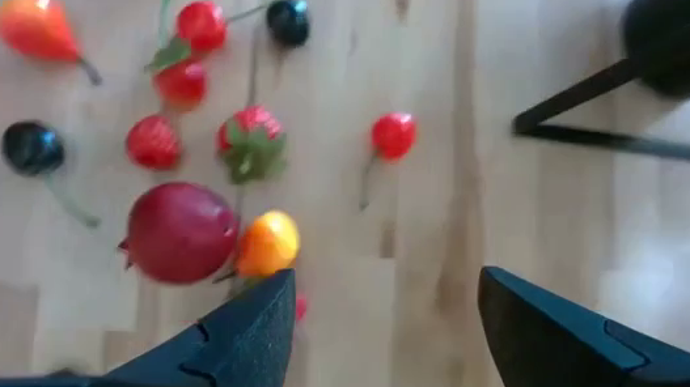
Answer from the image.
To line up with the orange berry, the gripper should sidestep left.
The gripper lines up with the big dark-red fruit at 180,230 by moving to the left.
